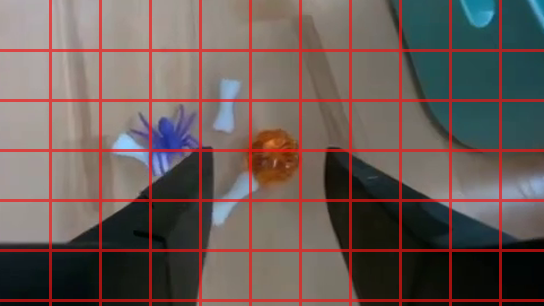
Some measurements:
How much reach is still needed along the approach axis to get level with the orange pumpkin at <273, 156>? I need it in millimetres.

Close to 42 mm.

